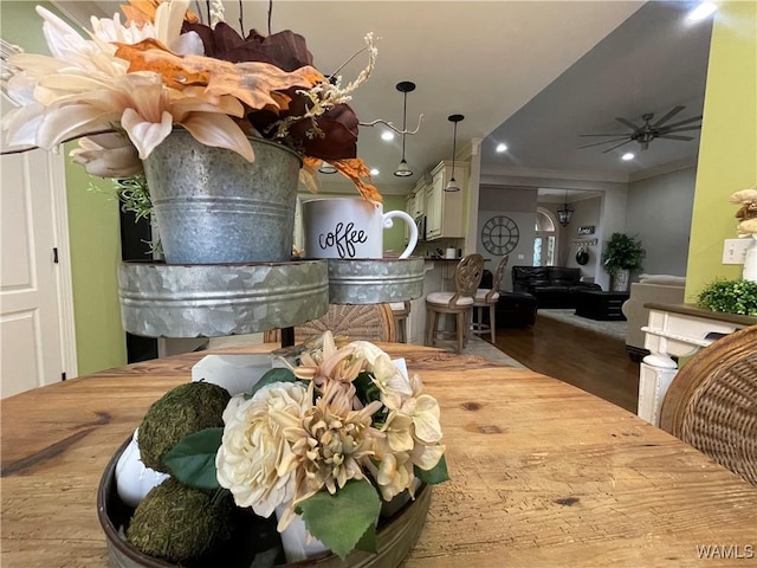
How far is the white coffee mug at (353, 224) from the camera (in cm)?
45.4
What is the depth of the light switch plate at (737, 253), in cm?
132.9
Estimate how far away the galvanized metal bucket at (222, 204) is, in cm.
30.9
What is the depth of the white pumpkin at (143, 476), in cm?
31.7
